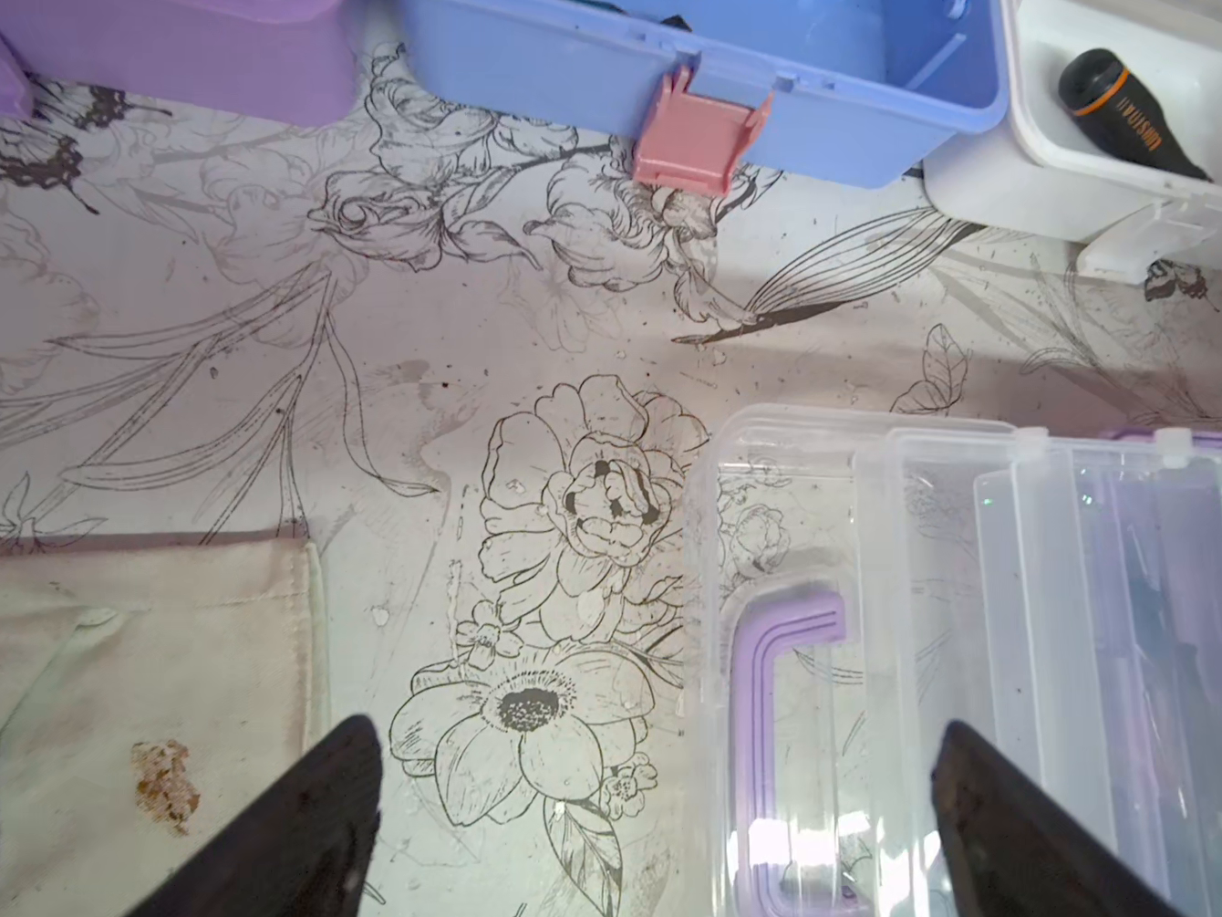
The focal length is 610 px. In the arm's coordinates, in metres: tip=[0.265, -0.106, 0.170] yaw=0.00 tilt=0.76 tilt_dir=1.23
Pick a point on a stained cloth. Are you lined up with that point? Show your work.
Stained cloth: pixel (49, 703)
Spot straight below the gripper: (540, 639)
Error right in the image ≈ -0.153 m
Error up in the image ≈ -0.013 m
Image right, in the arm's axes = (cos(yaw), sin(yaw)) = (cos(0.00), sin(0.00)) = (1.000, 0.000)
Image up, in the arm's axes = (-sin(yaw), cos(yaw)) = (0.000, 1.000)
Move = error right × image right + error up × image up = -0.153 × (1.000, 0.000) + (-0.013) × (0.000, 1.000) = (-0.153, -0.013) m
Target = tip + move = (0.265, -0.106) + (-0.153, -0.013) = (0.112, -0.119) m
Distance to move = √((-0.153)² + (-0.013)²) = 0.154 m
Lined up (within 0.02 m)? 0.154 ≥ 0.02, so no
